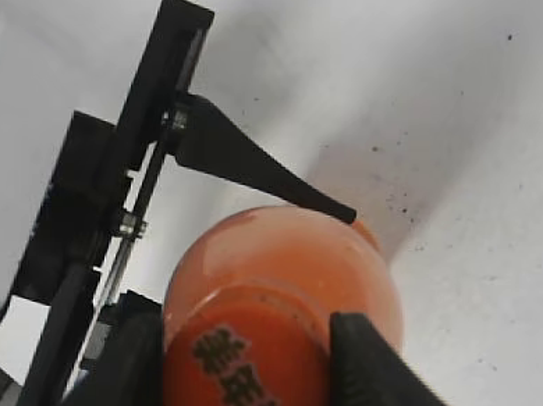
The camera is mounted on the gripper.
Depth reading at the orange cap @ 249,390? Roughly is fine. Close to 11 cm.
